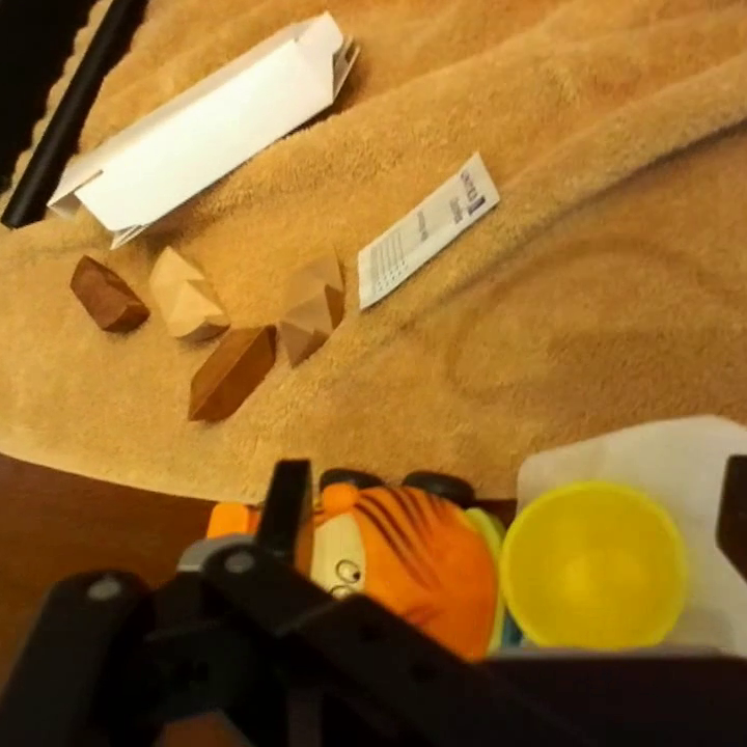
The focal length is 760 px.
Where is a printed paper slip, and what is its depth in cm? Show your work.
Location: (398, 252)
Opposite edges: (359, 286), (489, 175)
Apparent size = sqrt((489 - 359)**2 + (286 - 175)**2) = 171 px
Actual size ~ 7.9 cm
Distance = focal length * actual size / apparent size = 760 * 7.9 / 171 = 35.1 cm
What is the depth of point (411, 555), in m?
0.26
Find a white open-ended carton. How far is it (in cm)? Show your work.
Location: (265, 94)
Opposite edges: (87, 209), (344, 37)
Apparent size = sqrt((344 - 87)**2 + (209 - 37)**2) = 309 px
Actual size ~ 17.4 cm
Distance = focal length * actual size / apparent size = 760 * 17.4 / 309 = 42.8 cm
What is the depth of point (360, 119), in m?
0.40
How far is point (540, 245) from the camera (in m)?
0.33
